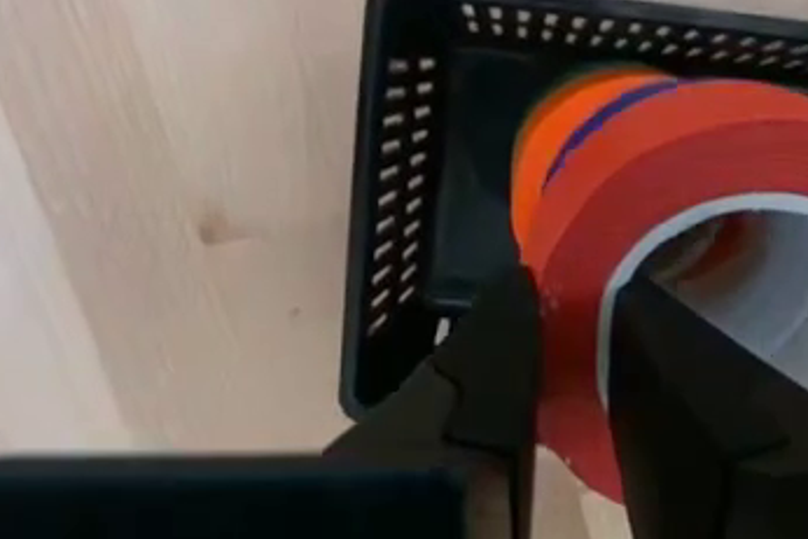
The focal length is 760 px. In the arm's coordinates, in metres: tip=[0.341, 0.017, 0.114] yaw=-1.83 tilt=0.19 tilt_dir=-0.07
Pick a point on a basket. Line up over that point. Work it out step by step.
Basket: at (475, 45)
Spot straight below the gripper: (580, 305)
Gap right in the picture ≈ -0.024 m
Gap up in the picture ≈ 0.036 m
Picture right, in the arm's axes = (cos(yaw), sin(yaw)) = (cos(-1.83), sin(-1.83)) = (-0.256, -0.967)
Picture up, in the arm's axes = (-sin(yaw), cos(yaw)) = (0.967, -0.256)
Move = gap right × picture right + gap up × picture up = -0.024 × (-0.256, -0.967) + 0.036 × (0.967, -0.256) = (0.041, 0.014) m
Goal = tip + move = (0.341, 0.017) + (0.041, 0.014) = (0.382, 0.031) m
Distance to move = √(0.041² + 0.014²) = 0.043 m
Lined up before moving (within 0.02 m)? 0.043 ≥ 0.02, so no
